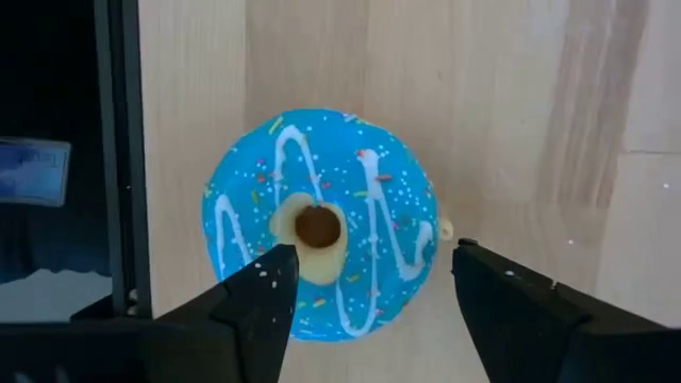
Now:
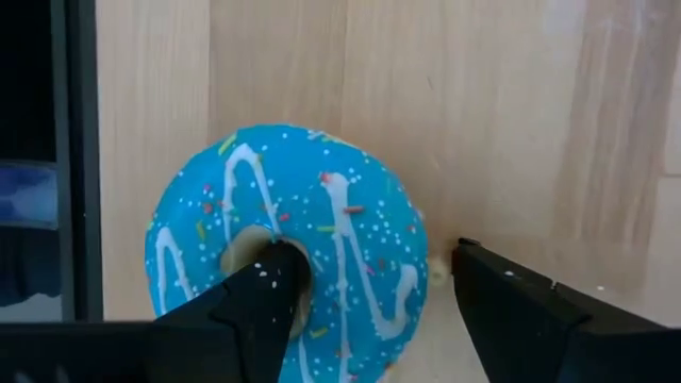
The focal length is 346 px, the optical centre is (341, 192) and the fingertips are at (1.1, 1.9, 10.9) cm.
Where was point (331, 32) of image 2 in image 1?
[354, 31]
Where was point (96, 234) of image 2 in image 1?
[142, 205]
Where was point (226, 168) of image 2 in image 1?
[276, 145]
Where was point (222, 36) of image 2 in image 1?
[257, 32]
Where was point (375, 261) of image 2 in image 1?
[399, 219]
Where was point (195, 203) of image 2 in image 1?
[249, 174]
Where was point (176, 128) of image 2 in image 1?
[216, 111]
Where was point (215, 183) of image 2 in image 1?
[267, 157]
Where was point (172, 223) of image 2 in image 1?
[229, 191]
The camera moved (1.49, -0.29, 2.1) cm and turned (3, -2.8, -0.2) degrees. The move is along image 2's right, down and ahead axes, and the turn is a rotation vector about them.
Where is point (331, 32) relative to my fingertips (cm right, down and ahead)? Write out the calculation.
In image 1: (354, 31)
Lens distortion: small
Corrected for the turn = (354, 31) rotated by (-3, 2.8, 0.2) degrees = (371, 52)
Disparity in x = 371 - 331 = 40 px
Pixels from centre = 371 - 341 = 30 px
Depth = (focal length * move right - pixels from centre * move ahead) / disparity = (346 * 1.49 - 30 * 2.1) / 40 = (515.54 - 63) / 40 = 452.54 / 40 = 11.3 cm
Right of the camera = (x - centre x) * depth / focal length = (331 - 341) * 11.3 / 346 = -0.3 cm
Down from the camera = (y - centre y) * depth / focal length = (32 - 192) * 11.3 / 346 = -5.2 cm
Offset = (right, down, depth) - fingertips = (-0.3, -5.2, 11.3) - (1.1, 1.9, 10.9) = (-1.4, -7.1, 0.4) cm
Between the fingers? no
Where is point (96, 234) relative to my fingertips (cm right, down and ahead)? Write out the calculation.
In image 1: (142, 205)
Lens distortion: small
Corrected for the turn = (142, 205) rotated by (-3, 2.8, 0.2) degrees = (163, 222)
Disparity in x = 163 - 96 = 67 px
Pixels from centre = 163 - 341 = -178 px
Depth = (focal length * move right - pixels from centre * move ahead) / disparity = (346 * 1.49 - (-178) * 2.1) / 67 = (515.54 - (-373.8)) / 67 = 889.34 / 67 = 13.3 cm
Right of the camera: about -9.6 cm
Down from the camera: about 1.6 cm
Offset = (right, down, depth) - fingertips = (-9.6, 1.6, 13.3) - (1.1, 1.9, 10.9) = (-10.7, -0.3, 2.4) cm
Between the fingers? no
